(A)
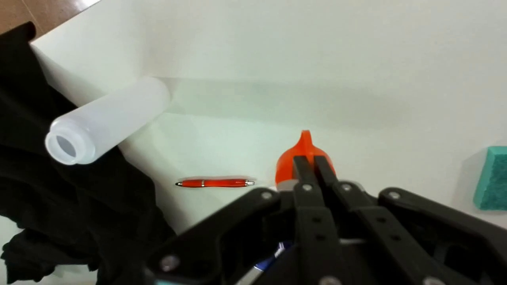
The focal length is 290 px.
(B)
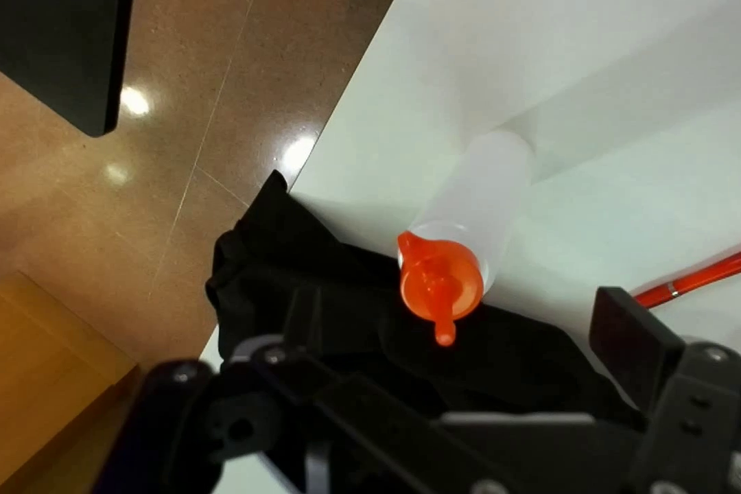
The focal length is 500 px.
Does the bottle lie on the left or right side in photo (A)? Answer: left
